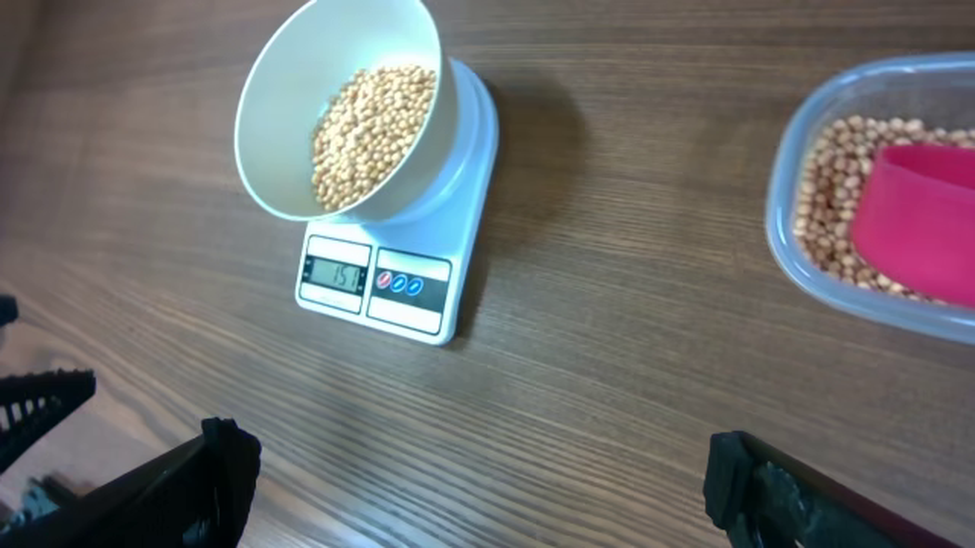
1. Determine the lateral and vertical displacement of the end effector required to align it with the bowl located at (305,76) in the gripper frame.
13.8 cm to the left, 5.2 cm up.
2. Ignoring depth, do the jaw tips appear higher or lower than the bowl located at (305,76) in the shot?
Lower.
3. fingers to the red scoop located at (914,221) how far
20.2 cm.
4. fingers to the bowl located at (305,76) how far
36.3 cm.
